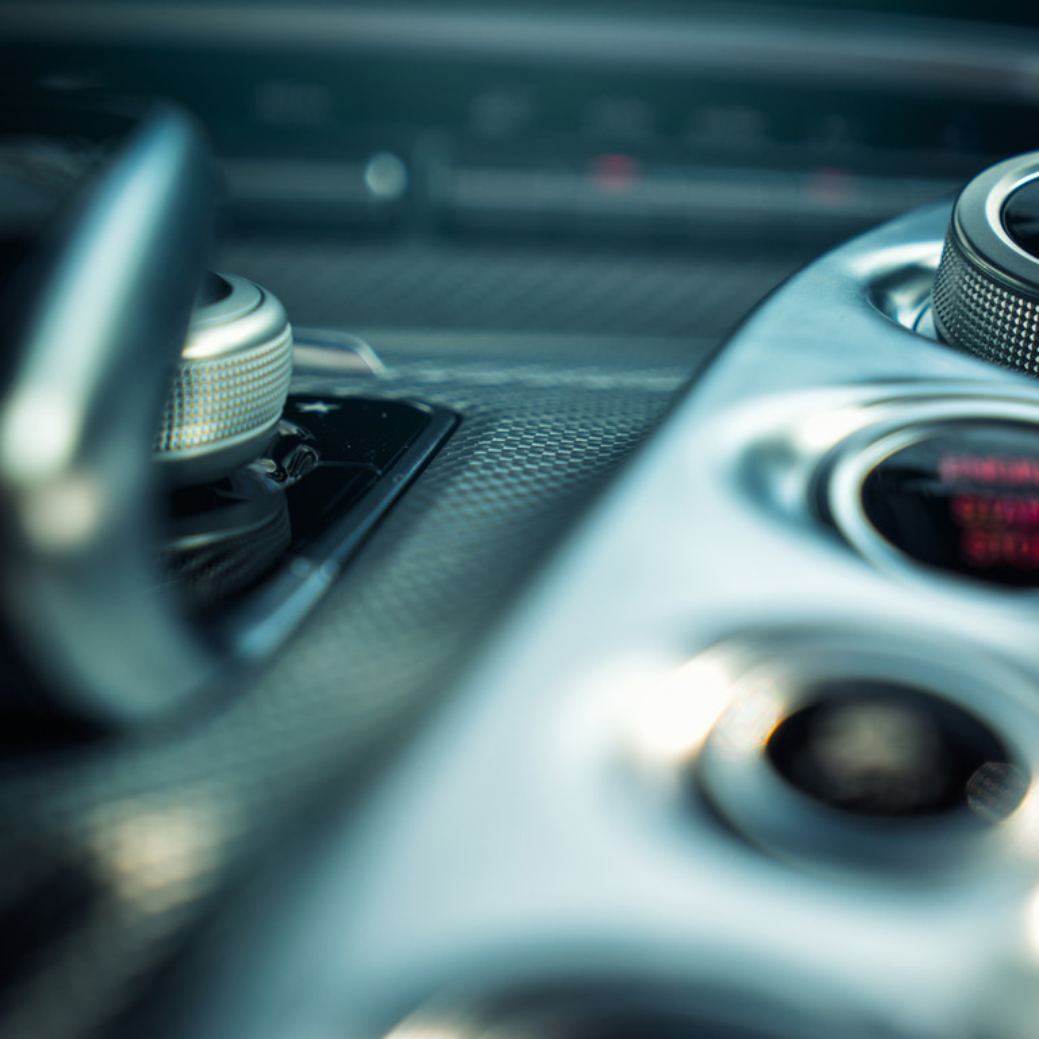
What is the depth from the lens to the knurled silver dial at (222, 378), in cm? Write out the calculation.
Opposite edges: (237, 275), (174, 486)
True size parallel to the image plane ~ 2.2 cm
Size in the image = sqrt((237 - 174)**2 + (486 - 275)**2) = 220 px
Focal length ~ 2390 px
Depth = focal length * true size / size in the image = 2390 * 2.2 / 220 = 23.9 cm
